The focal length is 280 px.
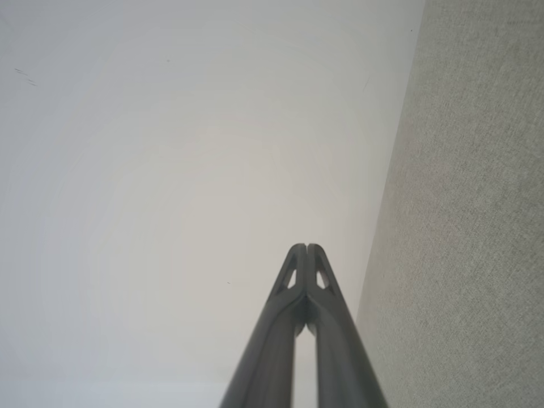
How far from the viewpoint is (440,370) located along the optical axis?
0.733 feet

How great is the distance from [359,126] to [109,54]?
42.0cm

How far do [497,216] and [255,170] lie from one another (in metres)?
0.433

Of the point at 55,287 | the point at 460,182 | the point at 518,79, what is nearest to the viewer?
the point at 518,79

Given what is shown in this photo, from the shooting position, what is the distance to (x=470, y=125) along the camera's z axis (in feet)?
0.606

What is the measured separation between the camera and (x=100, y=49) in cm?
43.9

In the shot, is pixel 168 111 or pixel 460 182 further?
pixel 168 111

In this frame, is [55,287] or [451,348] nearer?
[451,348]

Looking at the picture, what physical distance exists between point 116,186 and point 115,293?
270 mm

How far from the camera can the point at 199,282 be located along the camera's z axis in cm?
66.2

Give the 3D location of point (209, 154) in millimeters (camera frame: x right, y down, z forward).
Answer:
(-115, -90, 538)

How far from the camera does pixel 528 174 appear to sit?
13.3 cm

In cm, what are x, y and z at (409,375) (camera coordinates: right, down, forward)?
(14.9, 18.6, 28.7)

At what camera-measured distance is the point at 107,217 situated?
1.921 feet

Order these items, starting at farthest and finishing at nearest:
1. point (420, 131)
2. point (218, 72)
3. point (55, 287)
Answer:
point (55, 287), point (218, 72), point (420, 131)

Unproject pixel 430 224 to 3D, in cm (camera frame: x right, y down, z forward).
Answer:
(14.4, 1.9, 24.2)

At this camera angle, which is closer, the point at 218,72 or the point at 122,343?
the point at 218,72

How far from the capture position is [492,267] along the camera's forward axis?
16.1 centimetres

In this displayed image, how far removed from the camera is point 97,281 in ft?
2.152

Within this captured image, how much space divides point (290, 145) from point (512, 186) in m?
0.406

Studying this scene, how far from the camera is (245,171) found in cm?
55.0

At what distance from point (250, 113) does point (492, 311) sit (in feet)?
1.473

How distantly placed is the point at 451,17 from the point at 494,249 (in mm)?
192
